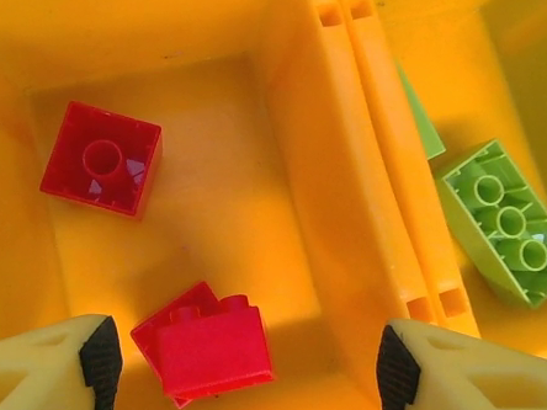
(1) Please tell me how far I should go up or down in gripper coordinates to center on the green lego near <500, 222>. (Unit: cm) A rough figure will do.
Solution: Down: 4 cm.
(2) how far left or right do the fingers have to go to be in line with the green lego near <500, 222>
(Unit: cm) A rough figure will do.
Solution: Right: 11 cm.
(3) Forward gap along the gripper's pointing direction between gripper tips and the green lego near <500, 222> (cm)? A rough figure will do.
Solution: 11 cm.
